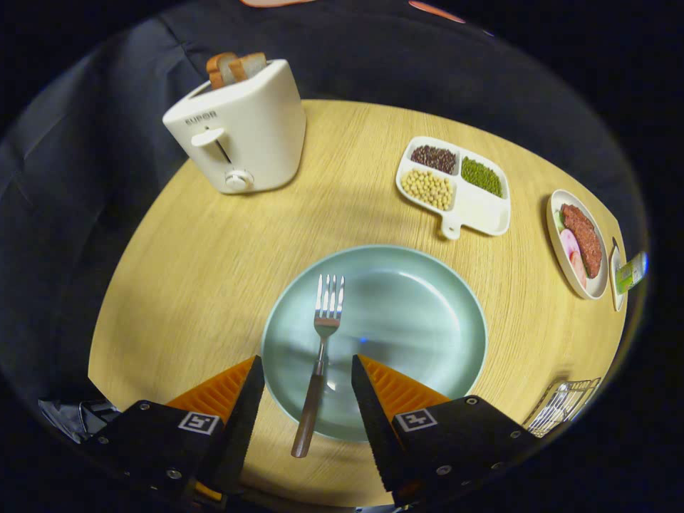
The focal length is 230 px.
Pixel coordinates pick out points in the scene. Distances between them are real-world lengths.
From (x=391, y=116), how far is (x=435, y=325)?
0.45m

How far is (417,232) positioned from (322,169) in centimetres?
17.2

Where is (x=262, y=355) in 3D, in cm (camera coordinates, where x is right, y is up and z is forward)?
(-6.8, -10.2, 18.2)

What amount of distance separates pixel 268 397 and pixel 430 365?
17.5cm

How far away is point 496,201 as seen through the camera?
27.1 centimetres

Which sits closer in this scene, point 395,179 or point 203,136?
point 203,136

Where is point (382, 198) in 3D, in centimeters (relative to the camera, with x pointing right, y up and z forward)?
(5.5, 8.7, 29.6)

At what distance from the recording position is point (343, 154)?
0.34m

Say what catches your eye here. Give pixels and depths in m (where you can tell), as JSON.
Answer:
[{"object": "table", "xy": [187, 285], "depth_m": 0.256}, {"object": "wire cutlery holder", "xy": [561, 406]}, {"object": "fork", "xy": [320, 356], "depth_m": 0.201}, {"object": "pale green plate", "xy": [415, 313], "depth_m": 0.222}, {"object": "white toaster", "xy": [240, 132], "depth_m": 0.184}]

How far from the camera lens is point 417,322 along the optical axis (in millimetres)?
218

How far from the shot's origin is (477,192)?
277mm

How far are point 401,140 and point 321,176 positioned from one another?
17.1 cm

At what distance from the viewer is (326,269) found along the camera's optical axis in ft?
0.75

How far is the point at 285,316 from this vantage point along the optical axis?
21.0 cm

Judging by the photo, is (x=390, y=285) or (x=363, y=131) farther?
(x=363, y=131)

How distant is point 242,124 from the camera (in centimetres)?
17.5

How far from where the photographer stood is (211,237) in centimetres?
28.6

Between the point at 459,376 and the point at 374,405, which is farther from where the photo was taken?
the point at 459,376
